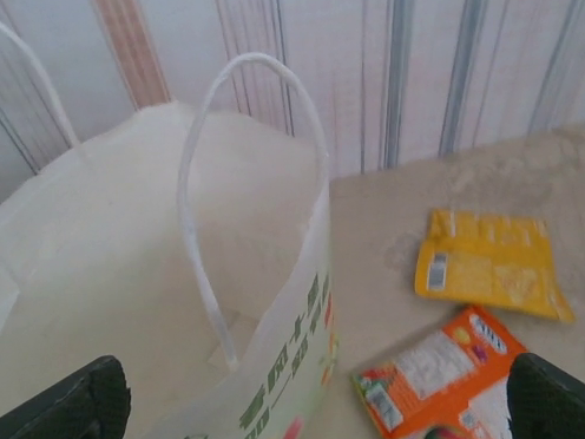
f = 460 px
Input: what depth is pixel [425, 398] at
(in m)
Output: around 0.385 metres
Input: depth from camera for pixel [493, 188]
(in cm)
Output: around 57.7 centimetres
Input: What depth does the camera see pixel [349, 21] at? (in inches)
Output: around 18.1 inches
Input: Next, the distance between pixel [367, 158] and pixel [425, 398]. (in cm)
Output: around 31.6 centimetres
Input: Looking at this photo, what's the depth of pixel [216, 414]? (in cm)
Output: around 18.2 centimetres
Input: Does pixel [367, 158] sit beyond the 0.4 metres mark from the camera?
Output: yep
